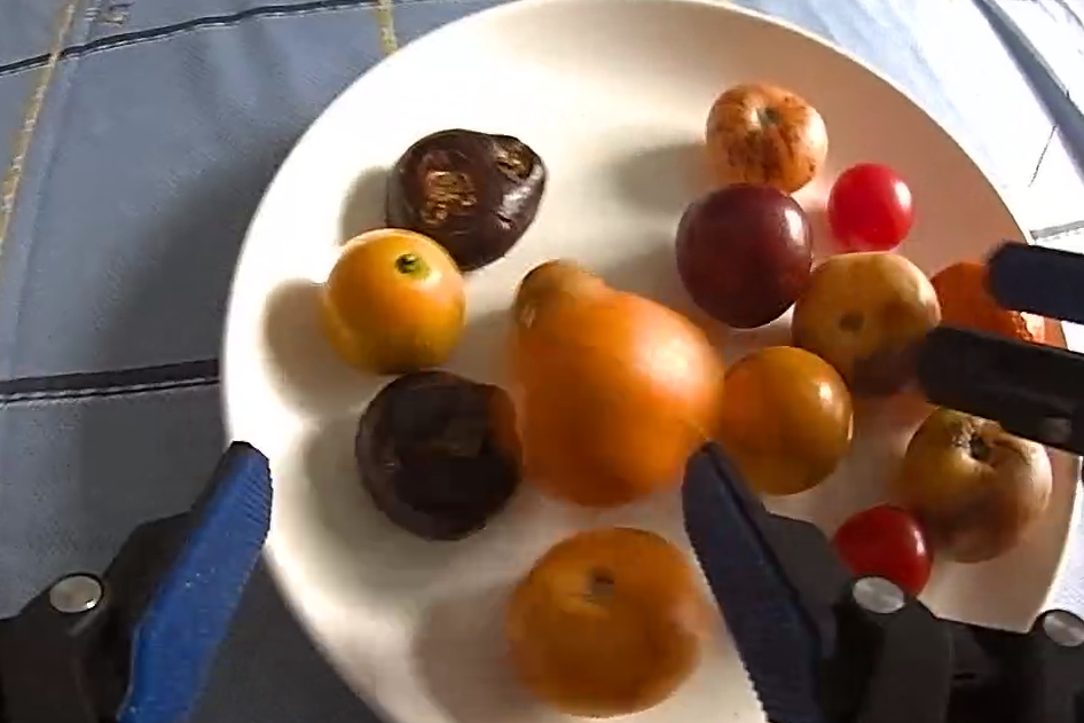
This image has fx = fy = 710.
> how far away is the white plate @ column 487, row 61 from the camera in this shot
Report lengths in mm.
Roughly 225 mm.
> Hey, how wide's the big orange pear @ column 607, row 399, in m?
About 0.048 m.
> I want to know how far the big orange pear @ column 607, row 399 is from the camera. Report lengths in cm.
14.8 cm, roughly.
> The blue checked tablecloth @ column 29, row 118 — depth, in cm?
The depth is 25.2 cm.
